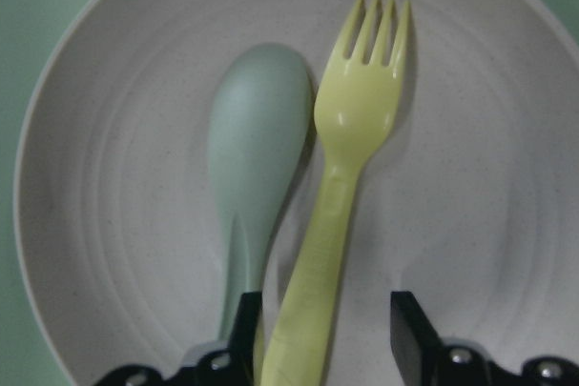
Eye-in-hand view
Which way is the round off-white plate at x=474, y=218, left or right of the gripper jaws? Right
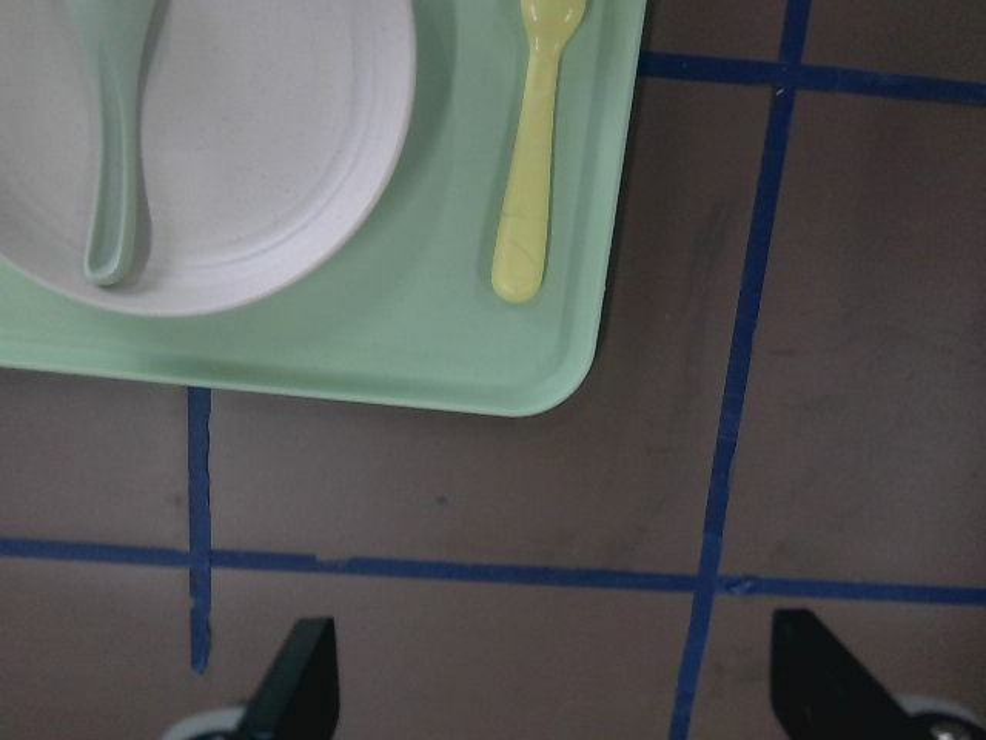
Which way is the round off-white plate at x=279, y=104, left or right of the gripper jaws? Left
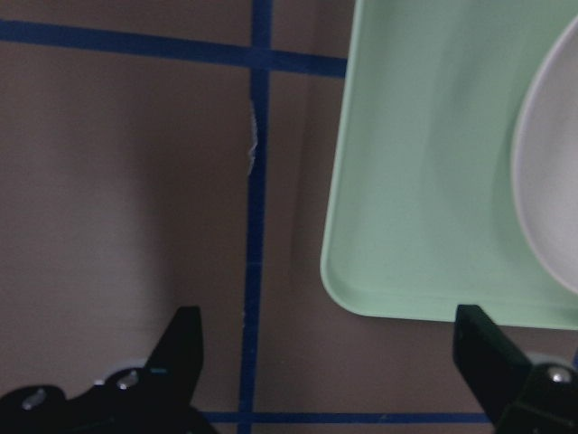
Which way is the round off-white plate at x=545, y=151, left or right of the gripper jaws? Right
